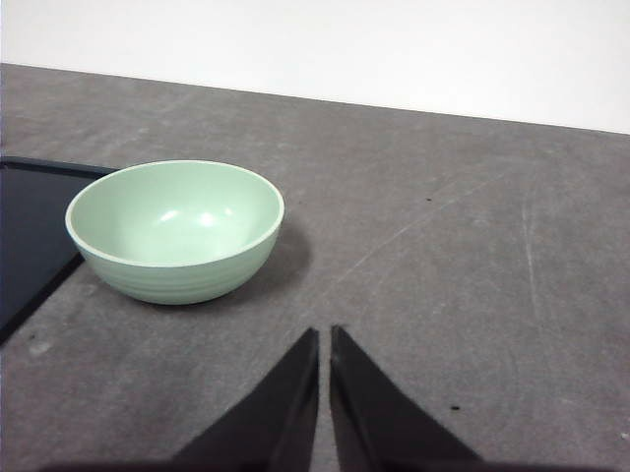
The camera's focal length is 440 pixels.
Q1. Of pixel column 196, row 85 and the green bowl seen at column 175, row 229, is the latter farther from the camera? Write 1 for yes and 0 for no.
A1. 0

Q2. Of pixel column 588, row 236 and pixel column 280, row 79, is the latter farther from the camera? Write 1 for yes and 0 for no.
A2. 1

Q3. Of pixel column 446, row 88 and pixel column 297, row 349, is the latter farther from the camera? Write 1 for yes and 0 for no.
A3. 0

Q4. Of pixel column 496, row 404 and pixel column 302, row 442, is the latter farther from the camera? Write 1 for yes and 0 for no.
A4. 0

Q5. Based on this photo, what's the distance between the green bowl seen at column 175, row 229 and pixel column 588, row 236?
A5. 370 mm.

